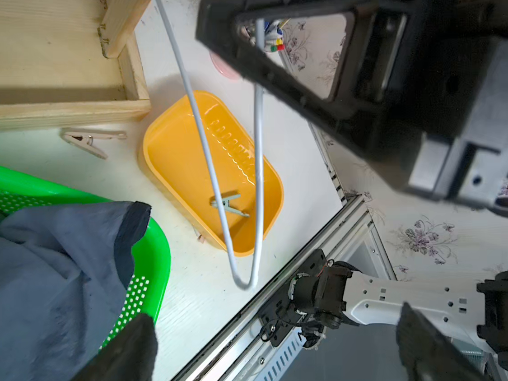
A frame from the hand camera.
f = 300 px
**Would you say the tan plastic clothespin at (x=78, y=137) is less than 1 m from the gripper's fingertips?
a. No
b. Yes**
b

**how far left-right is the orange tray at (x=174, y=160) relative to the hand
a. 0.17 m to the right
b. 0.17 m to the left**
b

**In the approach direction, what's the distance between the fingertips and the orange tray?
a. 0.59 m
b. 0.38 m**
b

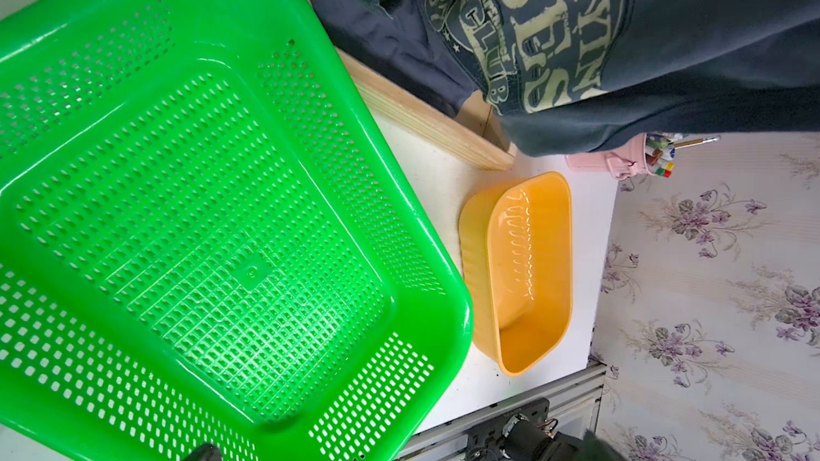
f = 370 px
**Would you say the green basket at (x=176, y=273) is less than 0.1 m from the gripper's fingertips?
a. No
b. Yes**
a

